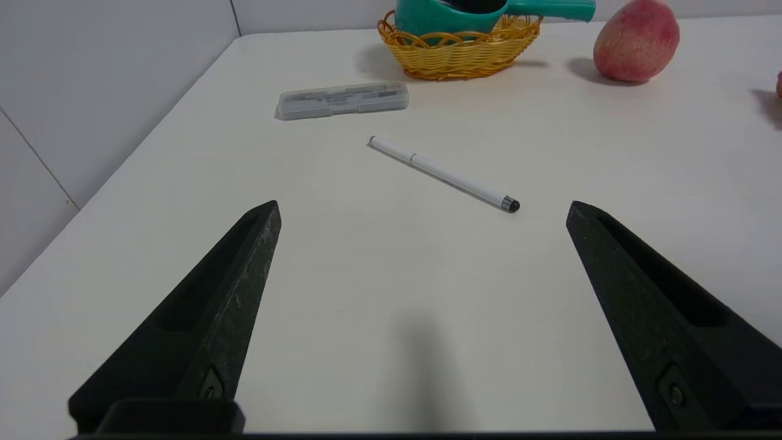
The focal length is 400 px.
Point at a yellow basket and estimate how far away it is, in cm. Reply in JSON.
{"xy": [460, 58], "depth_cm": 40.9}
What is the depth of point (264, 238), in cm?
11.2
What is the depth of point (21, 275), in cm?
24.9
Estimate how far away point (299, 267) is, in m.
0.244
